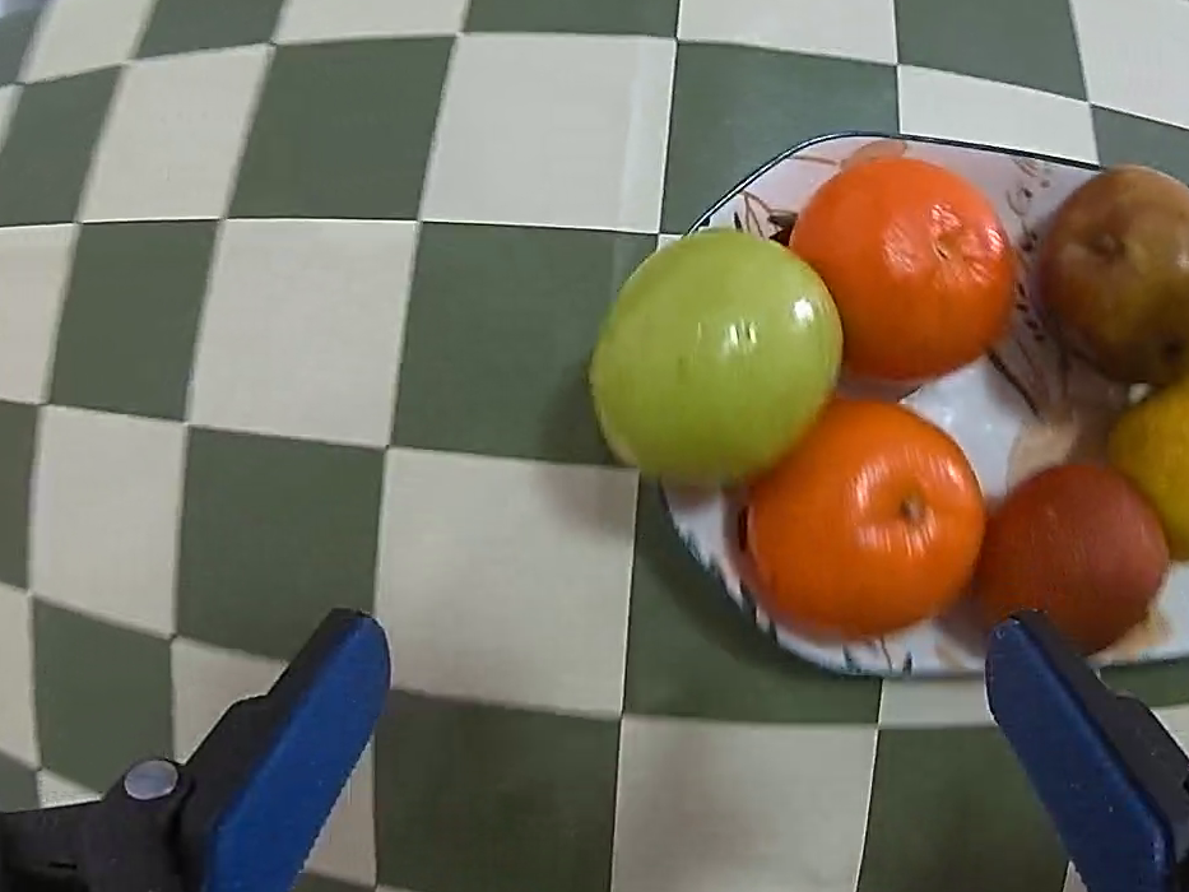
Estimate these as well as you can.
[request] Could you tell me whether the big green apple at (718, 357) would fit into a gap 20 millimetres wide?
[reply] No
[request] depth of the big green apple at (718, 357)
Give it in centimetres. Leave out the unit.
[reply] 16.3
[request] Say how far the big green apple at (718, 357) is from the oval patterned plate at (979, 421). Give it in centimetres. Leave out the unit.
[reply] 10.8
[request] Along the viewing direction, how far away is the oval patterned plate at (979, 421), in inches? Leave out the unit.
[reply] 9.0
